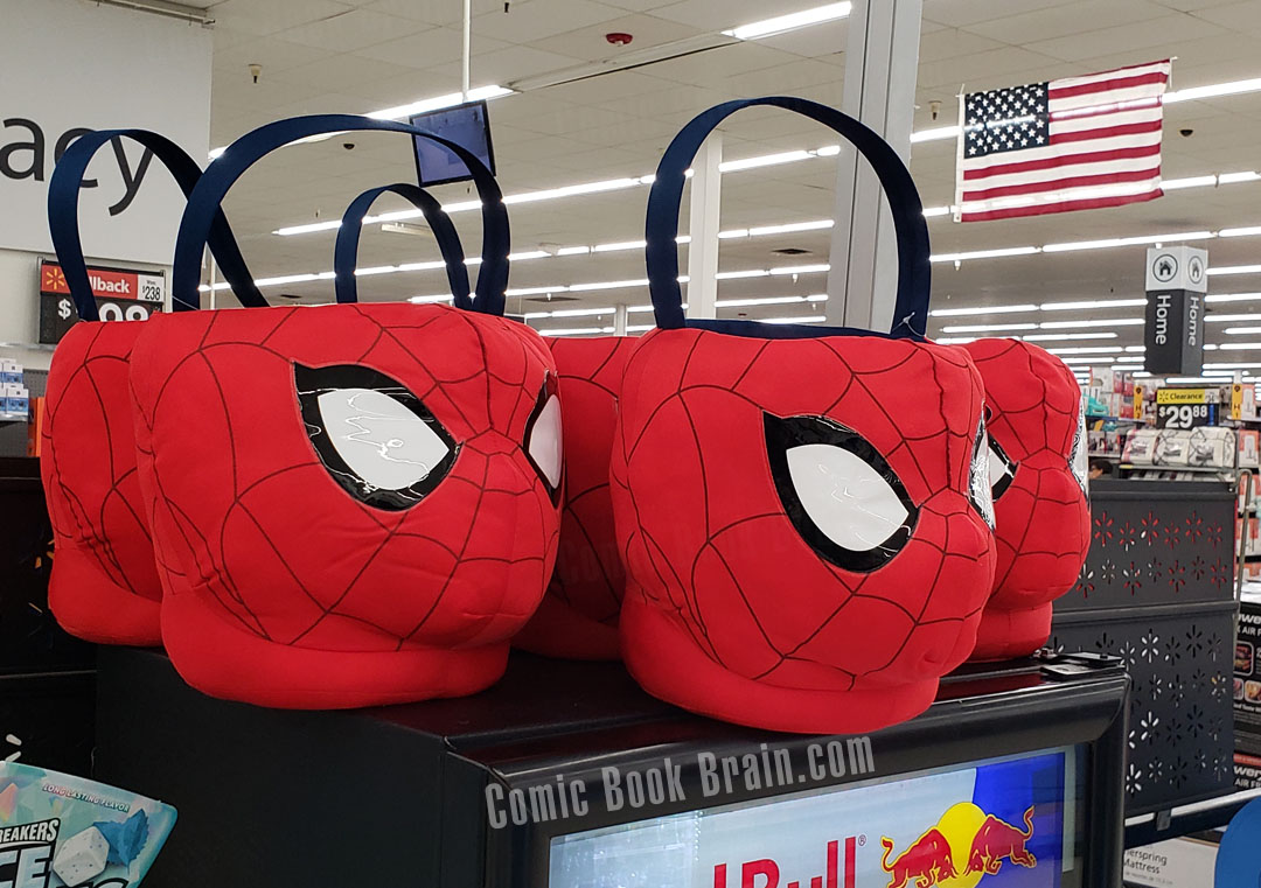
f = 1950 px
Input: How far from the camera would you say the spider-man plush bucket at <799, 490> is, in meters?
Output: 1.36 meters
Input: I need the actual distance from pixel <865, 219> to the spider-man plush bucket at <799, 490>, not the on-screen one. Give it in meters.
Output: 0.55 meters
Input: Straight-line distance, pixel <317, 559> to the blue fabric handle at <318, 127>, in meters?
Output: 0.37 meters
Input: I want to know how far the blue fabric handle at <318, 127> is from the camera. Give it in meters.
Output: 1.51 meters
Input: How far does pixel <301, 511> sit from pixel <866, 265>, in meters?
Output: 0.70 meters
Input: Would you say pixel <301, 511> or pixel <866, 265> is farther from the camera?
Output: pixel <866, 265>
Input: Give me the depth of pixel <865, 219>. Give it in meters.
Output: 1.84 meters
